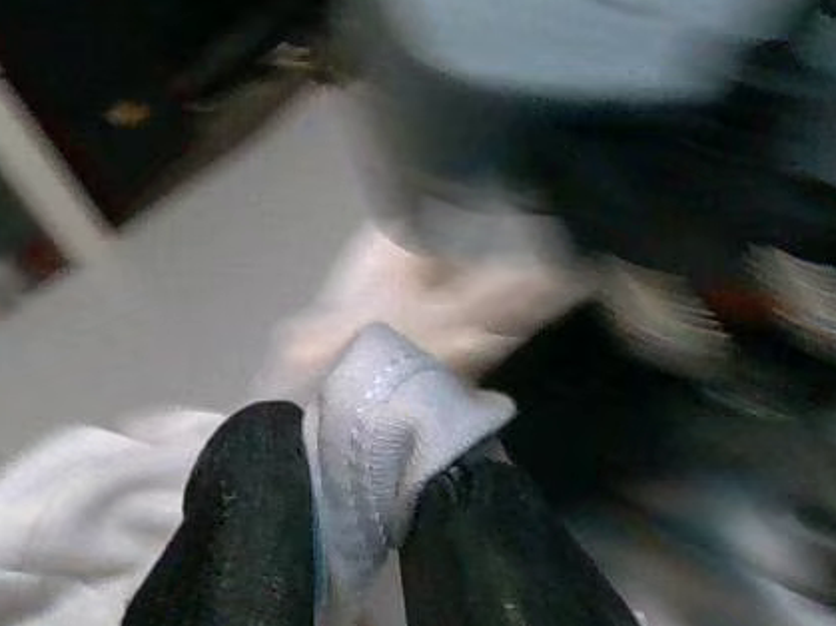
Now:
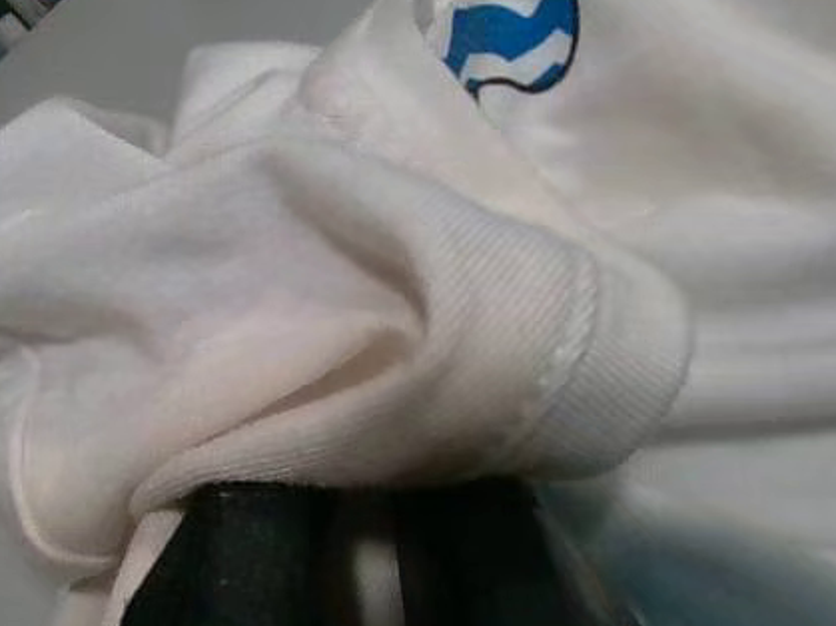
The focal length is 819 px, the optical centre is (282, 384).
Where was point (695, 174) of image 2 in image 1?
hidden
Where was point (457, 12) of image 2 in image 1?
hidden
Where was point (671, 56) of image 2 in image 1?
hidden
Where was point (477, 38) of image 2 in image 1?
hidden
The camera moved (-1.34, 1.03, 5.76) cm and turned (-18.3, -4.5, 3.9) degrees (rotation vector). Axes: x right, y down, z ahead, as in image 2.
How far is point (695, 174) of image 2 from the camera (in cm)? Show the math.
Match in image 1: hidden, so can't triangulate
Depth by eye ~ 10.5 cm
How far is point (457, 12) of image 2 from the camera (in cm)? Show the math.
Match in image 1: hidden, so can't triangulate
Depth by eye ~ 13.0 cm
